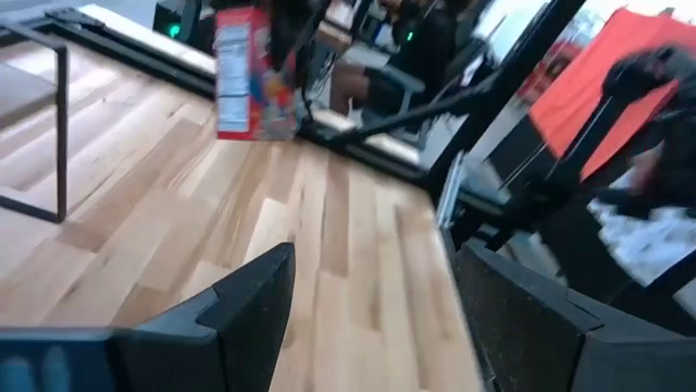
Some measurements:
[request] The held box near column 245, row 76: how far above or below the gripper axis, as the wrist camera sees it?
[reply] Nudge it 0.051 metres up.
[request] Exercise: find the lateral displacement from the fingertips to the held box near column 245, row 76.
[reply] I'd say 0.109 metres to the left.
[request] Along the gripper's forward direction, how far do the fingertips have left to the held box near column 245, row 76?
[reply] It's 0.249 metres.
